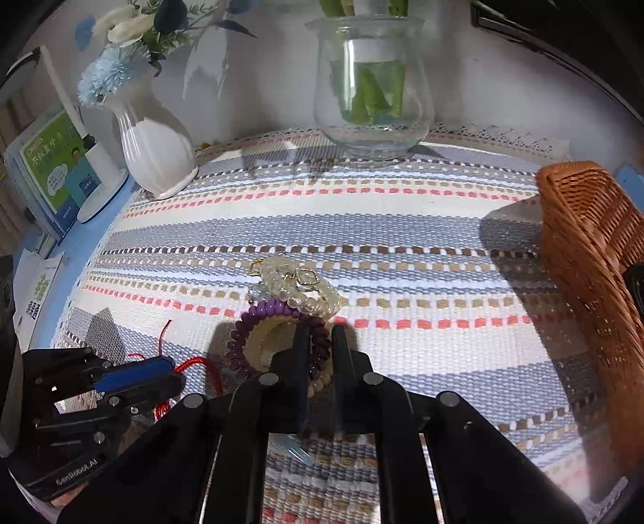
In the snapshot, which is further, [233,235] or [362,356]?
[233,235]

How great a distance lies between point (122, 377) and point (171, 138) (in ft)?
0.86

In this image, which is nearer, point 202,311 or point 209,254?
point 202,311

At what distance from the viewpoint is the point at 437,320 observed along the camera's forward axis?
13.8 centimetres

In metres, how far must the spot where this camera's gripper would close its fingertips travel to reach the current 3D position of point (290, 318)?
0.02

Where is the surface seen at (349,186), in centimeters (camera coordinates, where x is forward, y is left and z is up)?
(22.1, -2.7, 7.7)

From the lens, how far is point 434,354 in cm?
12.7

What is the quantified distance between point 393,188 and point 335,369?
17.6 cm

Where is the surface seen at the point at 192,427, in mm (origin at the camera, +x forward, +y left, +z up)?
(54, 37, -46)

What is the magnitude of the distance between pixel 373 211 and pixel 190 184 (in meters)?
0.24

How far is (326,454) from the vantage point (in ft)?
0.34

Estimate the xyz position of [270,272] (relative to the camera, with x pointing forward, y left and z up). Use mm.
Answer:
(149, 31, -2)

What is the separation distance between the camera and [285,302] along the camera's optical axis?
0.13 meters

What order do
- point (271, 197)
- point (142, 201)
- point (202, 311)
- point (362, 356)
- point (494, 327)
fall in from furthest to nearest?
1. point (142, 201)
2. point (271, 197)
3. point (202, 311)
4. point (494, 327)
5. point (362, 356)

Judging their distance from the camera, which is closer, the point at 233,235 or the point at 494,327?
the point at 494,327

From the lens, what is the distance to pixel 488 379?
11.0cm

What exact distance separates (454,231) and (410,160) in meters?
0.11

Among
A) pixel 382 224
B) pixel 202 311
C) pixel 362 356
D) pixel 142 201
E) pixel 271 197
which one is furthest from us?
pixel 142 201

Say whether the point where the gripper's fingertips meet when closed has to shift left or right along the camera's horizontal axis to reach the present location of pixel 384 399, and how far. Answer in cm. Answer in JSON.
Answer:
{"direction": "right", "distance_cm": 1.9}

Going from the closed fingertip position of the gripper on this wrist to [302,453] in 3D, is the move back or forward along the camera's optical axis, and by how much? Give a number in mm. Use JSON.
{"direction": "back", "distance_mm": 23}

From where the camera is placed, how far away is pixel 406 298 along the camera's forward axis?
15.0 centimetres

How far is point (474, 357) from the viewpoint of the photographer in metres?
0.12

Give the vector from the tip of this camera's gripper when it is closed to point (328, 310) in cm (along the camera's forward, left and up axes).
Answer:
(0.8, -0.3, 1.4)

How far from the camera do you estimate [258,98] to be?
29.0 centimetres

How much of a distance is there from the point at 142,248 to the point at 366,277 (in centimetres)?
24.2

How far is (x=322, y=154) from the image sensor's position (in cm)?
26.4

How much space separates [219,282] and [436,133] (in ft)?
1.02
